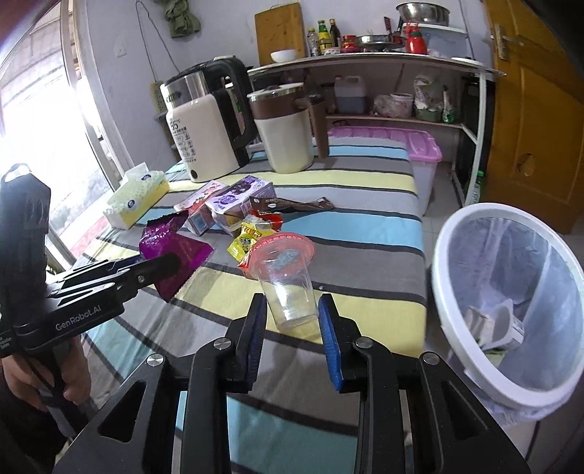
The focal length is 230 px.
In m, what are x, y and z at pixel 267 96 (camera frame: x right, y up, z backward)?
(-0.031, 0.205, -0.260)

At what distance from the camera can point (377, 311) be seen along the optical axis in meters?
0.154

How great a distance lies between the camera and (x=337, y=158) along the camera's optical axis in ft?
1.154

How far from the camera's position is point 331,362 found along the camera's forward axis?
0.078 m

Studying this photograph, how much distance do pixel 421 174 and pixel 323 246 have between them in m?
0.787

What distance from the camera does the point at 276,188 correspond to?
317mm

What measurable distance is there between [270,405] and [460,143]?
4.585ft

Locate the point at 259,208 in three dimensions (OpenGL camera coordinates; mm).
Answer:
(-32, 38, -228)

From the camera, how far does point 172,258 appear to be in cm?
15.9

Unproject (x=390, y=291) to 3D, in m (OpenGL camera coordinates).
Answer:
(0.079, -0.037, -0.163)

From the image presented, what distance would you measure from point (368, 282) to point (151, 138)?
1527mm

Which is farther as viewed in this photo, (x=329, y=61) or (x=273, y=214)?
(x=329, y=61)

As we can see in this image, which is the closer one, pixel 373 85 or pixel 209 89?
pixel 209 89

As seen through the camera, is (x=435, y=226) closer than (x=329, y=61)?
No

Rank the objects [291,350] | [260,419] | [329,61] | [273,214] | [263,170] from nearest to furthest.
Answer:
[260,419], [291,350], [273,214], [263,170], [329,61]

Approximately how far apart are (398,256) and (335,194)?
0.124m

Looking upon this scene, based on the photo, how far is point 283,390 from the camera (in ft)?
0.412

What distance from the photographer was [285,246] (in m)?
0.121

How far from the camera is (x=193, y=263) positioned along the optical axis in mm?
180

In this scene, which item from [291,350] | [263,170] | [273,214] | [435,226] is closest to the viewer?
[291,350]

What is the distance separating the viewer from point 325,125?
274 millimetres

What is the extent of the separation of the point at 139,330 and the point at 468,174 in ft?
4.298
